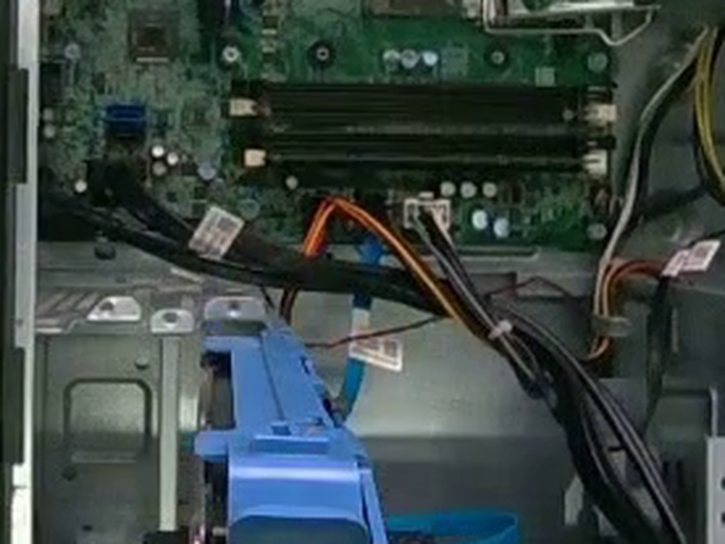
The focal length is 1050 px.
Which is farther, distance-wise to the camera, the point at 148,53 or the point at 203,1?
the point at 148,53

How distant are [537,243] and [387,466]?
0.382 feet

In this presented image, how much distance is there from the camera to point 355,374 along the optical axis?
39.4cm

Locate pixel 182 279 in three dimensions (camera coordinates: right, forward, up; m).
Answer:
(-0.074, 0.423, -0.003)

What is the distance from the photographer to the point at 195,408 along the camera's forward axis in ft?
1.472

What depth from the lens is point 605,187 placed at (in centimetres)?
45.6

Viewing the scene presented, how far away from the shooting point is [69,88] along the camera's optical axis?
16.39 inches

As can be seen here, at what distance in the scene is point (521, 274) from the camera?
1.522 ft

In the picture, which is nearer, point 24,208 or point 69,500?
point 24,208

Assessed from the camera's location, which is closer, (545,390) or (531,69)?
(545,390)

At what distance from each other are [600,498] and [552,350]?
0.192 ft

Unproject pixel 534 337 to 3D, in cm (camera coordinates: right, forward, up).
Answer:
(6.2, 40.1, -2.3)

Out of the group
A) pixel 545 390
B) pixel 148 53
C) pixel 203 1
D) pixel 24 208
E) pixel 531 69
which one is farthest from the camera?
pixel 531 69

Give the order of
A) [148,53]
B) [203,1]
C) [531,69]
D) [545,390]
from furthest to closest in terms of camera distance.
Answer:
[531,69] → [148,53] → [545,390] → [203,1]

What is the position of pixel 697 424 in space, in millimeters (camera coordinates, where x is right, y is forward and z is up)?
(116, 390, -52)

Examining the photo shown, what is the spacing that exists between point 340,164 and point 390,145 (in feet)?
0.073

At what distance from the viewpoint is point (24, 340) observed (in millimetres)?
278

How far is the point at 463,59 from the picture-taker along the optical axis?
1.463 feet

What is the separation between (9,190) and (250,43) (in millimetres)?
183

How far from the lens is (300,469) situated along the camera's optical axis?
0.140 meters

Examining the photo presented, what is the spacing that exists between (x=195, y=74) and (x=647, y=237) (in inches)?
8.15

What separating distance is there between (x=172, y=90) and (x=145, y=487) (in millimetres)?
169

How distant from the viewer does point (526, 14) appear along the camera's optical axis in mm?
439
